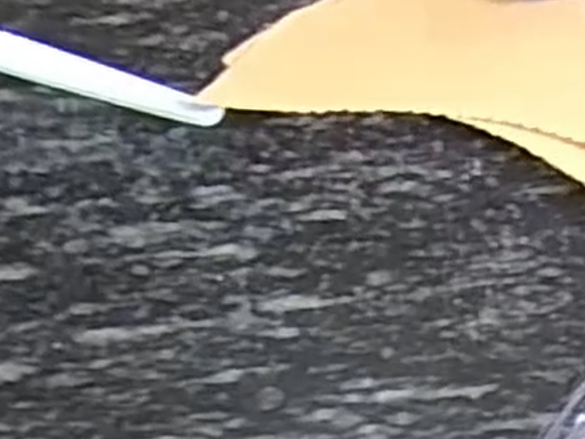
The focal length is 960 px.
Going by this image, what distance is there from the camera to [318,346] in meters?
0.24

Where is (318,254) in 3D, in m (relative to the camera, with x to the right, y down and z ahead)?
(0.007, 0.009, 0.250)

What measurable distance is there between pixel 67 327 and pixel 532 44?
14.4cm

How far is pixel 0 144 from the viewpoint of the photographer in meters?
0.29

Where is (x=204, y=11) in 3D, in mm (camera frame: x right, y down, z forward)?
(-24, -60, 297)

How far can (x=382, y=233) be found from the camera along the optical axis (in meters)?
0.25

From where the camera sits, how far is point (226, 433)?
23.3cm

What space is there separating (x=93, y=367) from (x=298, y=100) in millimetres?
88

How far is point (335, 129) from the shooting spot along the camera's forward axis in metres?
0.27

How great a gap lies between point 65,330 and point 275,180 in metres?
0.07

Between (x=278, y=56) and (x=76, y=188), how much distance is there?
0.214 ft

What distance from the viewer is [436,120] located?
26.0 cm

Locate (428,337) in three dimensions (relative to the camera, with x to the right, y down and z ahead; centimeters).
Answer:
(3.3, 2.9, 23.2)

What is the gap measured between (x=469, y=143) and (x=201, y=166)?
0.07 meters

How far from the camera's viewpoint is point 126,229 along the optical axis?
0.27m

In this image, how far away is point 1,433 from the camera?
0.807 ft

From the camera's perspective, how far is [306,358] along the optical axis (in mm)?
237
